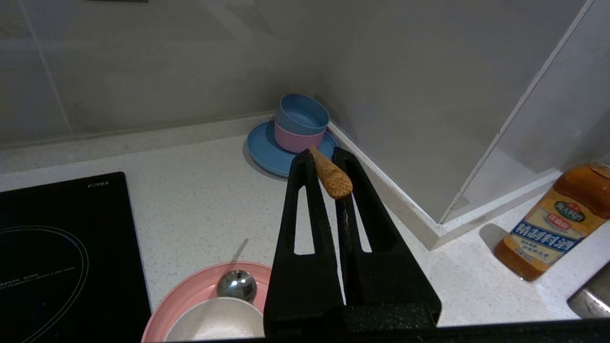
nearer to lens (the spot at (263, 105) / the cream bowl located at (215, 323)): the cream bowl located at (215, 323)
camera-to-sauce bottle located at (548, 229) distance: 451 millimetres
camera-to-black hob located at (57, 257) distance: 407 millimetres
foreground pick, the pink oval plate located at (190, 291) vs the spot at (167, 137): the pink oval plate located at (190, 291)
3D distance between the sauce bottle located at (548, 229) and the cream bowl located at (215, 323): 484 millimetres
